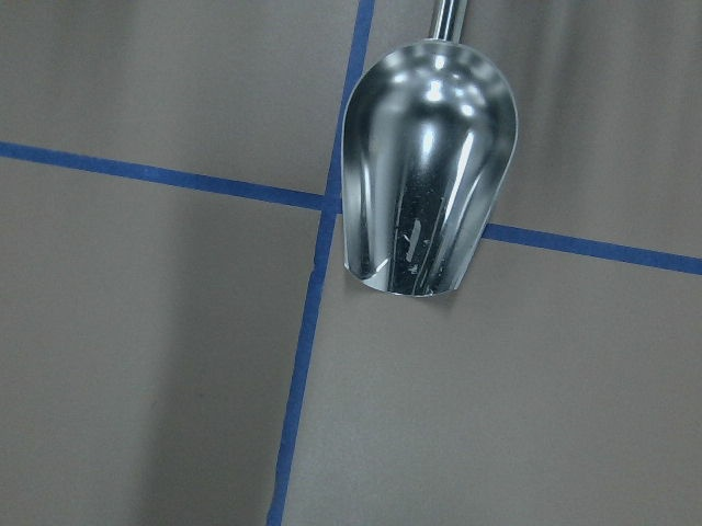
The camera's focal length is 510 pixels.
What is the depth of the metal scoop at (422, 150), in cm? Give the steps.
Actual span ≈ 14.7 cm
Endpoints: (371, 288), (462, 44)
Span in the image = √((462 - 371)² + (288 - 44)²) = 260 px
Depth = focal length × actual span / span in the image = 510 × 14.7 / 260 = 28.8 cm
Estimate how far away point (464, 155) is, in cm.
28.7
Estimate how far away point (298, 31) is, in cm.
32.7
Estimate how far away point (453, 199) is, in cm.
29.4
